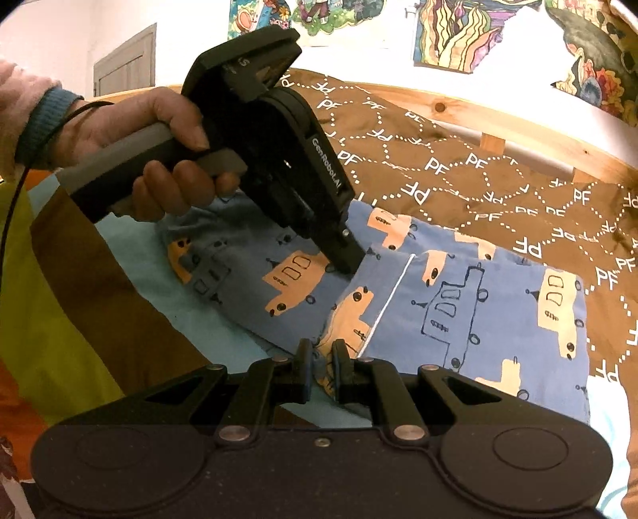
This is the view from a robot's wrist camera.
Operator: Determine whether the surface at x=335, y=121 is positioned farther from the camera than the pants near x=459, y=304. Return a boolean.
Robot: True
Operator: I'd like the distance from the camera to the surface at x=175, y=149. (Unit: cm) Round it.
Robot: 16cm.
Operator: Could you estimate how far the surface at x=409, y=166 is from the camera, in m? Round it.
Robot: 0.41m.
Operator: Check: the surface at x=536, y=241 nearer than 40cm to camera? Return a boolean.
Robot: True
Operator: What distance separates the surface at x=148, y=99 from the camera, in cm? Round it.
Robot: 15cm.
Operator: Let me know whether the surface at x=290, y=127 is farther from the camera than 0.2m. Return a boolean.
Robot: False
